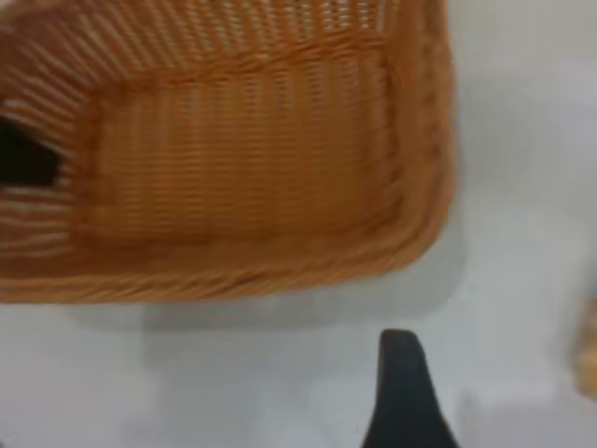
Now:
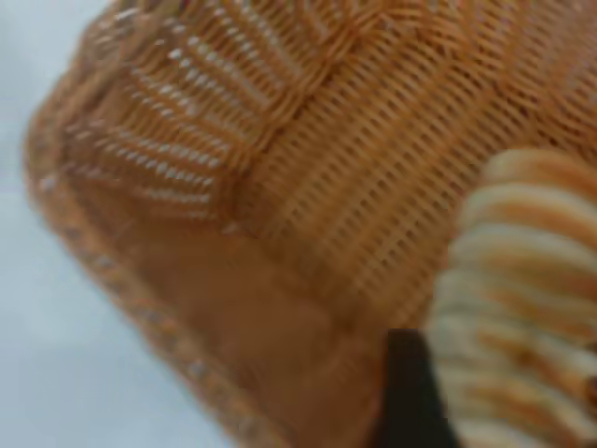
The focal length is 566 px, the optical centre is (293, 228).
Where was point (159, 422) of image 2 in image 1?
[146, 351]
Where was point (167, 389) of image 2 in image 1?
[147, 330]
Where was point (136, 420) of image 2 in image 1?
[131, 356]
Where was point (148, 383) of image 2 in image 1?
[134, 330]
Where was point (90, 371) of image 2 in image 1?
[94, 337]
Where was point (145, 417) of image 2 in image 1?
[136, 352]
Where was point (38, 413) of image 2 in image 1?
[62, 380]
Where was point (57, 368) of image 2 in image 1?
[70, 345]
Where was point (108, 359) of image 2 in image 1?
[104, 326]
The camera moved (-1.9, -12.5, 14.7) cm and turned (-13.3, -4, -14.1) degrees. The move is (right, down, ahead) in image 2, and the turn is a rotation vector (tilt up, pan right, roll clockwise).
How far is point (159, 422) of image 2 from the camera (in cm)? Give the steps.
Match in image 1: (146, 351)
Lens distortion: small
Without the rotation = (146, 351) rotated by (13.3, 4, 14.1) degrees = (180, 185)
Disparity in y = 185 - 422 = -237 px
Pixels from centre = 185 - 228 = -43 px
Depth = (focal length * move down - pixels from centre * move ahead) / disparity = (566 * (-12.5) - (-43) * 14.7) / (-237) = (-7075 - (-632.1)) / (-237) = -6442.9 / (-237) = 27.2 cm
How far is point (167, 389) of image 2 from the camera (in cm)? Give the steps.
Match in image 1: (147, 330)
Lens distortion: small
Without the rotation = (147, 330) rotated by (13.3, 4, 14.1) degrees = (185, 165)
Disparity in y = 165 - 389 = -224 px
Pixels from centre = 165 - 228 = -63 px
Depth = (focal length * move down - pixels from centre * move ahead) / disparity = (566 * (-12.5) - (-63) * 14.7) / (-224) = (-7075 - (-926.1)) / (-224) = -6148.9 / (-224) = 27.5 cm
